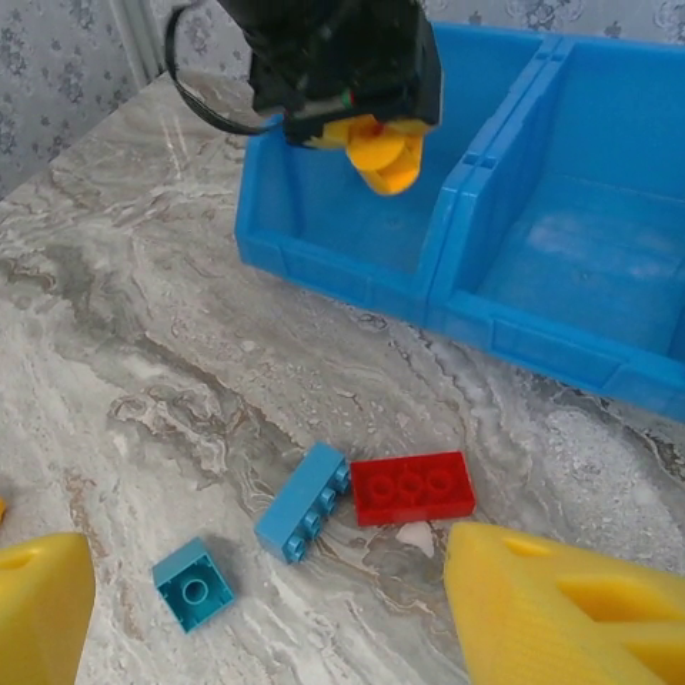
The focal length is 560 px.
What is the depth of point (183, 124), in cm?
63.7
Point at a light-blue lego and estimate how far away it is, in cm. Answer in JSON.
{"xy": [303, 505], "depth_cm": 30.2}
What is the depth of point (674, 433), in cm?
32.6
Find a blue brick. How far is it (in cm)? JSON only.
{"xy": [189, 578], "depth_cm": 29.5}
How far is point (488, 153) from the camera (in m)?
0.333
